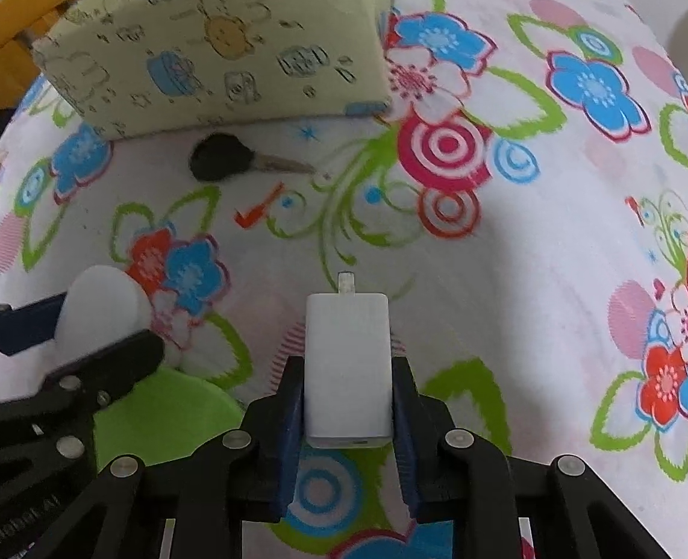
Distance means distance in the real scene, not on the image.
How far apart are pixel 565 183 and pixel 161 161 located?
0.231 metres

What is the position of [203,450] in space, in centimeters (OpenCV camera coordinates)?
(-3.1, 3.8, 7.3)

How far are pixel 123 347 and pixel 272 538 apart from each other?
0.099 meters

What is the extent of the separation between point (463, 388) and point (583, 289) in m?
0.073

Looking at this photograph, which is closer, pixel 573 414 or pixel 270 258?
pixel 573 414

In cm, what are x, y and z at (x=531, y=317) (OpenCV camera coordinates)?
(8.0, 1.7, 14.4)

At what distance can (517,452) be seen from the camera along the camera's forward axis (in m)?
0.127

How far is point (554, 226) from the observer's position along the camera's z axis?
0.155m

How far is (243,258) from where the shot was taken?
17.1cm

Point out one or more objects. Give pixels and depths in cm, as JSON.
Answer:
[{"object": "white rectangular charger-like block", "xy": [346, 365], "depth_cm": 10.4}]

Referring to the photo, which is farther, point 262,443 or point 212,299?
point 212,299

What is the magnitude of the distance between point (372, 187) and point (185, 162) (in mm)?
112

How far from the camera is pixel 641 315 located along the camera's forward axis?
0.135 m

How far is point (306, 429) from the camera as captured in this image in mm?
99

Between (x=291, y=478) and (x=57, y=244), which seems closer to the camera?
(x=291, y=478)

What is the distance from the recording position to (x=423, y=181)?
0.563 ft

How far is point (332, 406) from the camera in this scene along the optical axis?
99 millimetres

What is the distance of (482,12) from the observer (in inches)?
8.45
